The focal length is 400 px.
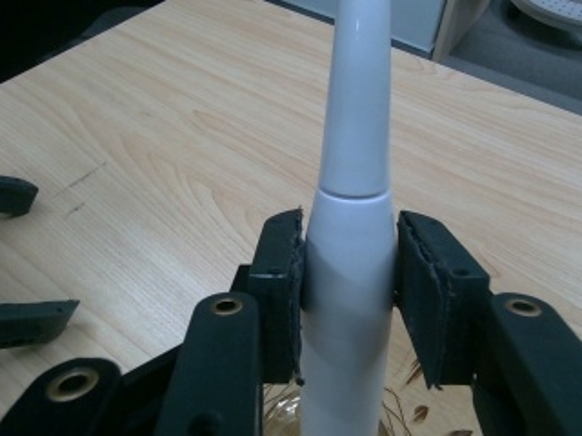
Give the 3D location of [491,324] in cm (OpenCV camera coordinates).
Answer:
(3.4, 1.8, 6.5)

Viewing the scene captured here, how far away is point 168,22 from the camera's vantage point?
409mm

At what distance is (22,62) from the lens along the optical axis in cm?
128.1

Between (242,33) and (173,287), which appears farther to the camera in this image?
(242,33)

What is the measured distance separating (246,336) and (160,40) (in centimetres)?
39.7

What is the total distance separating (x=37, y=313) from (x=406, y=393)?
0.183 metres

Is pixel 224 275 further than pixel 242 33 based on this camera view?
No

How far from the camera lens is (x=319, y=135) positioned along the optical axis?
305 mm

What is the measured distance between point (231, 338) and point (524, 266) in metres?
0.229

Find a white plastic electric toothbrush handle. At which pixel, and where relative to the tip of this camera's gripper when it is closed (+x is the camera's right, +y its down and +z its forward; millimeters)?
(346, 255), offset (-4, 2, -25)

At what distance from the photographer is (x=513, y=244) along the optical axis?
24.2cm

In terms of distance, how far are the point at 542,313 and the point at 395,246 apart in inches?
1.37

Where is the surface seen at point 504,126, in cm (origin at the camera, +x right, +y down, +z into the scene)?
(17.2, -7.4, 30.7)

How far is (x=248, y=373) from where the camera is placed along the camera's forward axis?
5.4 centimetres

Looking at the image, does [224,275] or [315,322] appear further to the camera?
[224,275]

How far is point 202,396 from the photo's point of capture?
51mm

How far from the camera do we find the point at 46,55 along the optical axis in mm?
1325

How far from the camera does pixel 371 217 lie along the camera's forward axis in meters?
0.084
